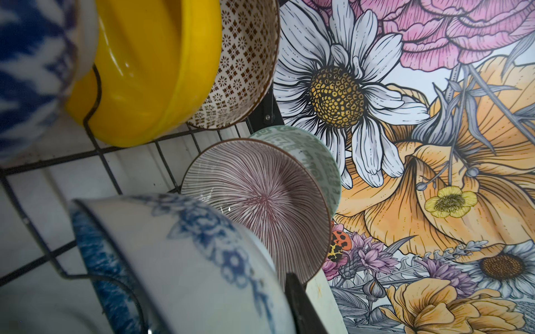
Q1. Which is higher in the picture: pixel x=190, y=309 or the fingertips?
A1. In the picture, the fingertips appear higher than pixel x=190, y=309.

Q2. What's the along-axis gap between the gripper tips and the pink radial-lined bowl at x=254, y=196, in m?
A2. The forward distance from the fingertips along the gripper's pointing direction to the pink radial-lined bowl at x=254, y=196 is 0.091 metres.

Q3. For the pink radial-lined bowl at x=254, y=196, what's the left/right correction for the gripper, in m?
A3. The off-center distance of the pink radial-lined bowl at x=254, y=196 from the gripper centerline is 0.005 metres left.

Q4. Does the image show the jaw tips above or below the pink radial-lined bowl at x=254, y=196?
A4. The jaw tips appear below the pink radial-lined bowl at x=254, y=196 in the image.

